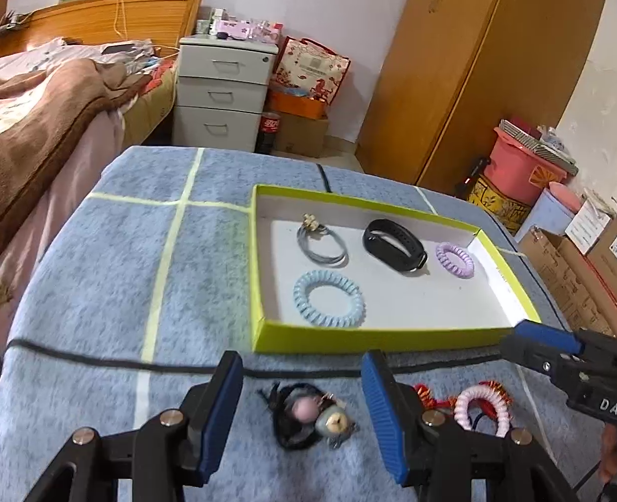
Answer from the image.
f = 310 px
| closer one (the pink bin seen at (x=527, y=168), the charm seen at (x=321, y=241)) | The charm |
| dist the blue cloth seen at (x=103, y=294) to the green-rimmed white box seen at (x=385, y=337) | 7.6 inches |
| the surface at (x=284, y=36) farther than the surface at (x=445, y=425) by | 49.1 inches |
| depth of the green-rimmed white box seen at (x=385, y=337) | 7.4 inches |
